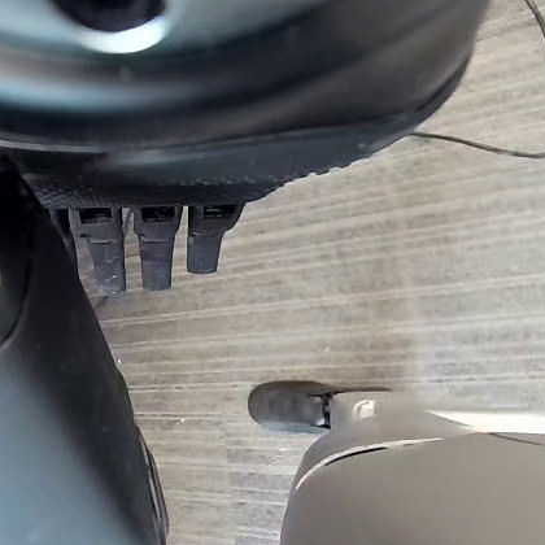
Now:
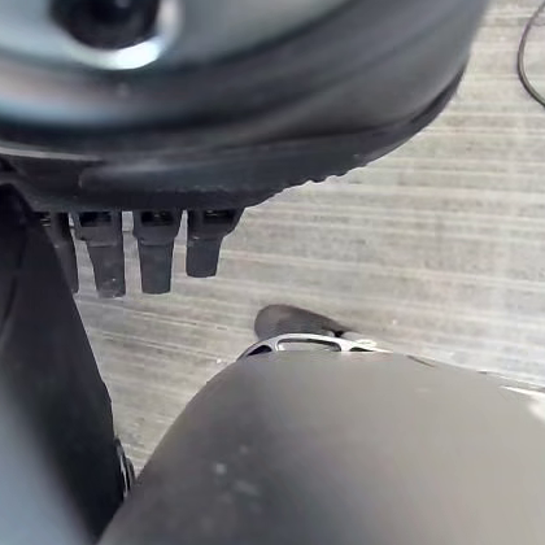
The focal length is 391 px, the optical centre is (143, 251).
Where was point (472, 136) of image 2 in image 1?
[348, 173]
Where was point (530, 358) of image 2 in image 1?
[469, 361]
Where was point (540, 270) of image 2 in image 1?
[446, 274]
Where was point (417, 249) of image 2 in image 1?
[330, 279]
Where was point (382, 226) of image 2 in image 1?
[294, 265]
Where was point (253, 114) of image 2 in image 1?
on the gripper
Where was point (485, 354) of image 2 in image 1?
[425, 365]
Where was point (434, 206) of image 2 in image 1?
[333, 239]
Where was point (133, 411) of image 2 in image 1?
hidden
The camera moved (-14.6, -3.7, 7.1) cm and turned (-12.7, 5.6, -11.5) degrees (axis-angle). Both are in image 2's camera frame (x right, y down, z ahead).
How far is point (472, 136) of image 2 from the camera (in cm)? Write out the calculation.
Same point in image 1: (348, 173)
Lens distortion: small
With the camera's turn undone = (348, 173) rotated by (12.7, -5.6, 11.5) degrees = (332, 125)
Disparity in x = 332 − 472 = -140 px
Pixels from centre = 332 − 143 = 189 px
Depth = (focal length × move right − pixels from centre × move ahead) ÷ disparity = (391 × (-14.6) − 189 × 7.1) ÷ (-140) = (-5708.6 − 1341.9) ÷ (-140) = -7050.5 ÷ (-140) = 50.4 cm
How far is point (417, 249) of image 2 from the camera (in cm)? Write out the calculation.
Same point in image 1: (330, 279)
Lens distortion: small
With the camera's turn undone = (330, 279) rotated by (12.7, -5.6, 11.5) degrees = (285, 225)
Disparity in x = 285 − 417 = -132 px
Pixels from centre = 285 − 143 = 142 px
Depth = (focal length × move right − pixels from centre × move ahead) ÷ disparity = (391 × (-14.6) − 142 × 7.1) ÷ (-132) = (-5708.6 − 1008.2) ÷ (-132) = -6716.8 ÷ (-132) = 50.9 cm
